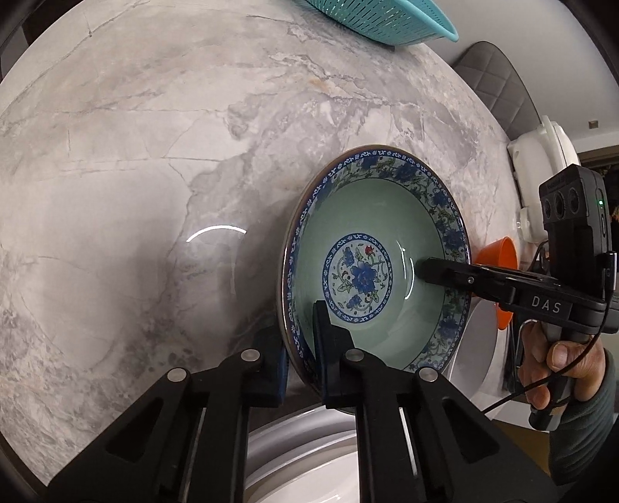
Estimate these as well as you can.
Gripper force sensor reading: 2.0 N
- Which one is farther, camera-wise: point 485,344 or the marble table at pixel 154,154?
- The farther one is point 485,344.
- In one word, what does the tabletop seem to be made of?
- Marble
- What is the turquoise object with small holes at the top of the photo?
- It is a plastic basket.
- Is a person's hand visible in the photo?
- Yes, on the right side.
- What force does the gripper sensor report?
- 2.0 N
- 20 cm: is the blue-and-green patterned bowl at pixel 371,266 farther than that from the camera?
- no
